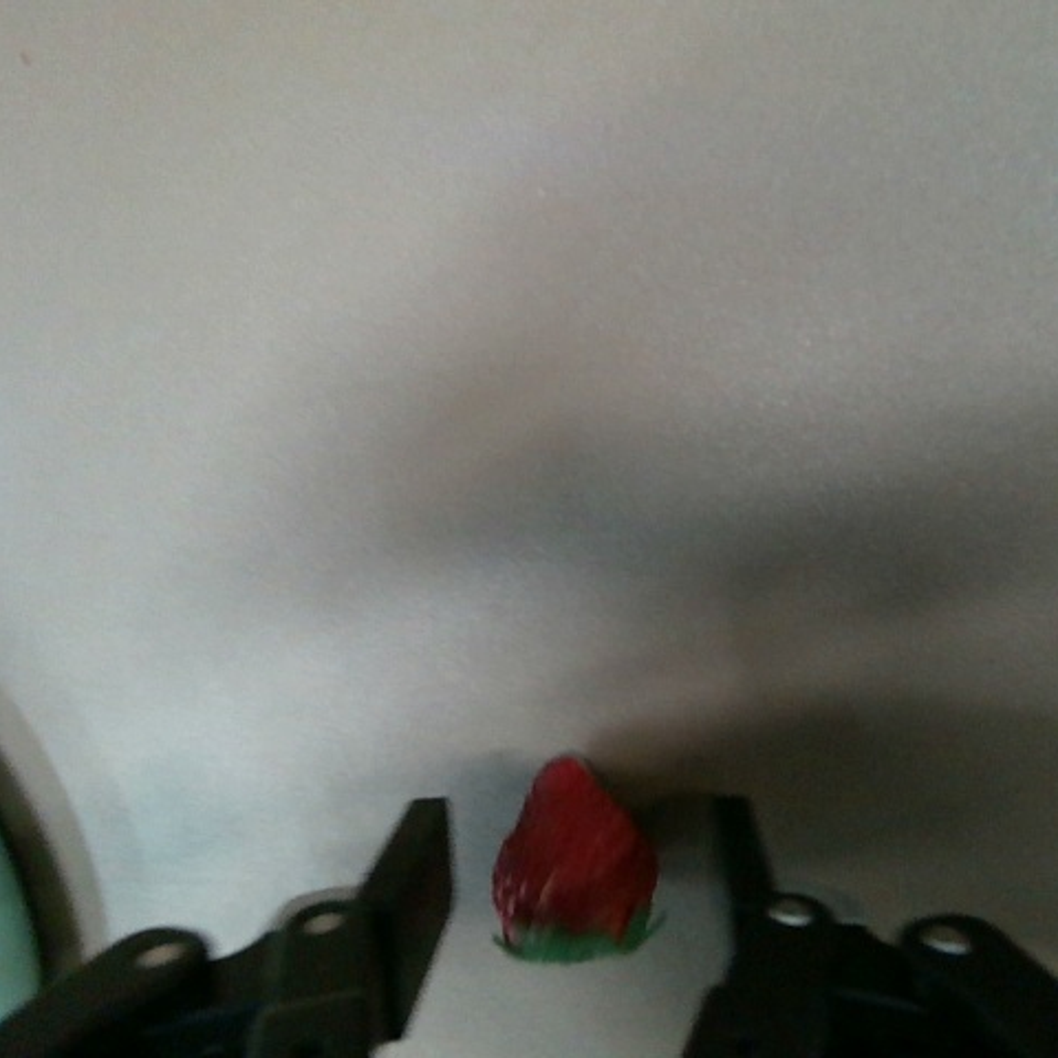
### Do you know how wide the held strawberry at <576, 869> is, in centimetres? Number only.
3.1

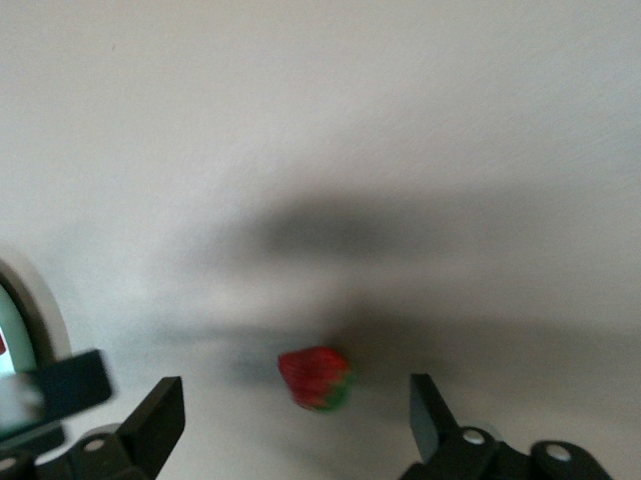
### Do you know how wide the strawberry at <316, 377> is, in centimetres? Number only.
3.6

